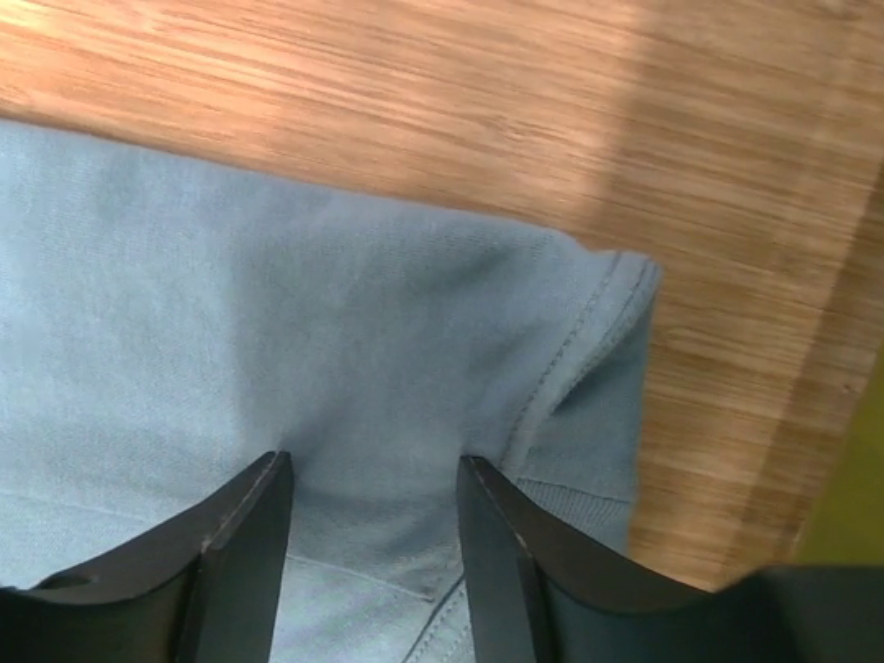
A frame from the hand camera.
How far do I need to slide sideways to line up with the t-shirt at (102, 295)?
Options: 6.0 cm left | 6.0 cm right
6.0 cm left
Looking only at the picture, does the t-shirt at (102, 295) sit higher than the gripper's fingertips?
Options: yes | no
yes
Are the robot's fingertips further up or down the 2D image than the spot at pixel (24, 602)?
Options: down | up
up
